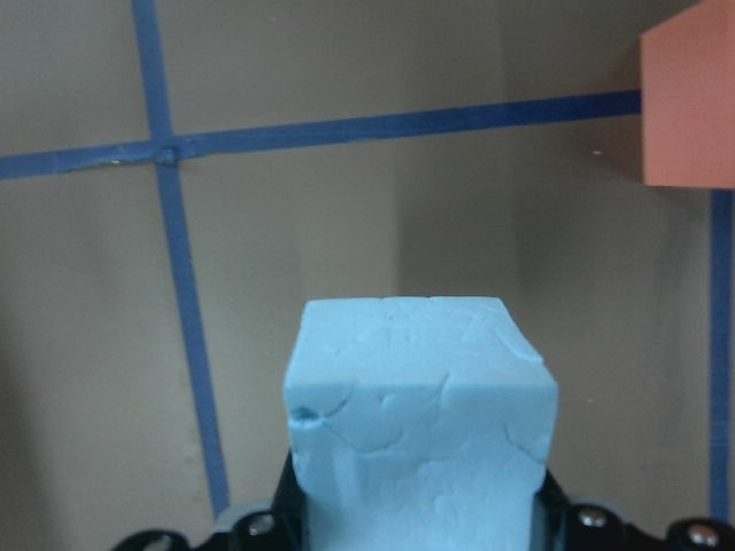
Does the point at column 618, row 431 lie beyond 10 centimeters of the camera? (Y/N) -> Y
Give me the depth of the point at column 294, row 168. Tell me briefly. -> 23.3 centimeters from the camera.
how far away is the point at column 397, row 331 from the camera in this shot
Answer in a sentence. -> The depth is 13.9 centimeters.
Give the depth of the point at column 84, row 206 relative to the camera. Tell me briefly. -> 23.8 centimeters, roughly.
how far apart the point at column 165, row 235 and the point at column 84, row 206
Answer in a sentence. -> The distance is about 3.9 centimeters.
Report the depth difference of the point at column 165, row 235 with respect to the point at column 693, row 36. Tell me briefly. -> 5.5 centimeters, approximately.
